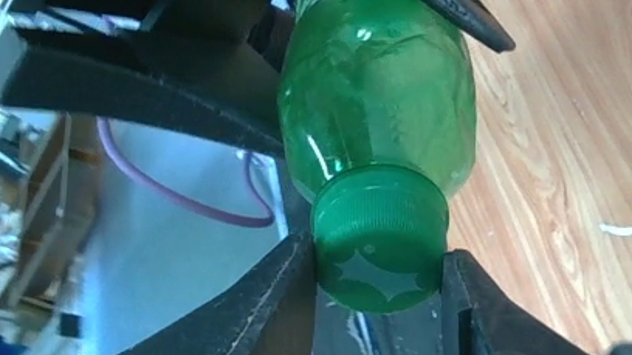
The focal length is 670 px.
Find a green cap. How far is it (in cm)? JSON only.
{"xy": [380, 239], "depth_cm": 13.7}
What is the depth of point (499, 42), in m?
0.21
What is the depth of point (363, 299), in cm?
14.3
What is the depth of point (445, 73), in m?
0.18
